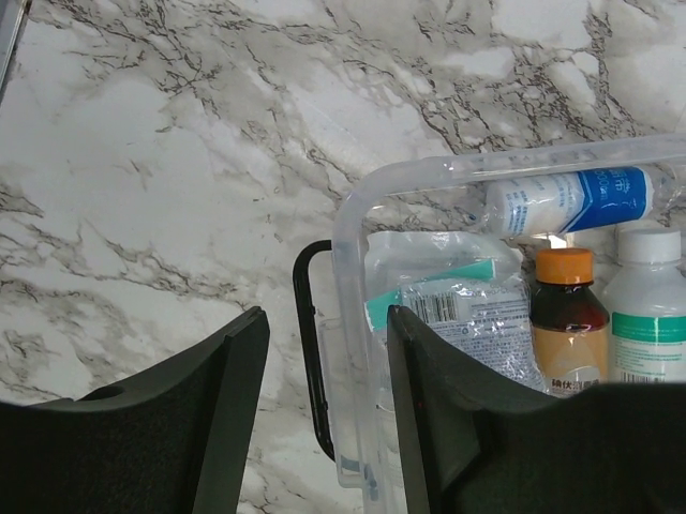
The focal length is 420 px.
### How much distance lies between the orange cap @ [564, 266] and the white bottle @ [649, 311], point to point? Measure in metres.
0.051 m

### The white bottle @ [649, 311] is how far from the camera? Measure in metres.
0.224 m

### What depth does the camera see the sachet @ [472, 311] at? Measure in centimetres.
22.7 cm

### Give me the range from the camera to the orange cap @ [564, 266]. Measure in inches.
8.9 in

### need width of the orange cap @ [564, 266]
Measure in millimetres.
20 mm

